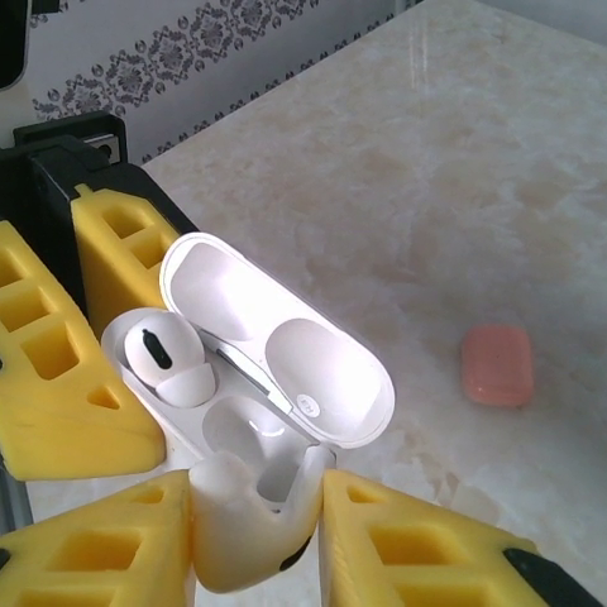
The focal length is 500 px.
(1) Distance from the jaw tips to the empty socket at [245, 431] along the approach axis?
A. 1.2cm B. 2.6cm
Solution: A
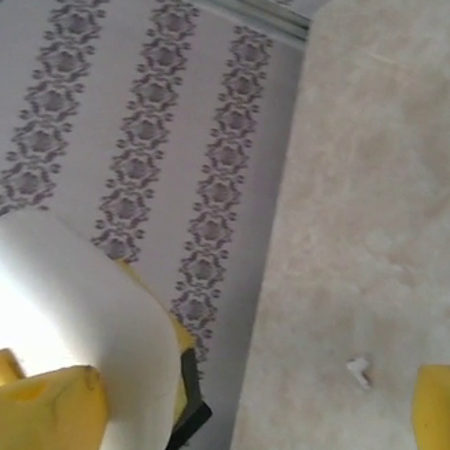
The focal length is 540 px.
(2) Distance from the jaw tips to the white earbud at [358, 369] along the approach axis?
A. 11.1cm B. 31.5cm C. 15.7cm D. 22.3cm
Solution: B
